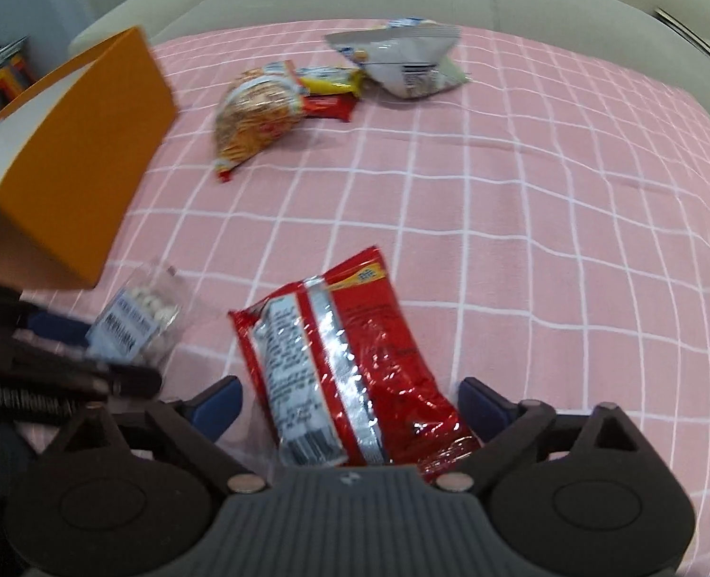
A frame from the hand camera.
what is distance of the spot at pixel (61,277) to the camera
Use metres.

0.195 metres

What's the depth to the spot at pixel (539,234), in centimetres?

19.3 centimetres

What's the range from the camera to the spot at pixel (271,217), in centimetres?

22.1 centimetres

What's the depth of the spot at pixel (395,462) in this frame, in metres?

0.111 metres

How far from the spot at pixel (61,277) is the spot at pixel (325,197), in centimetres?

20.5 centimetres

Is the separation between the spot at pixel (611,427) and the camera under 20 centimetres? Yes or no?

Yes

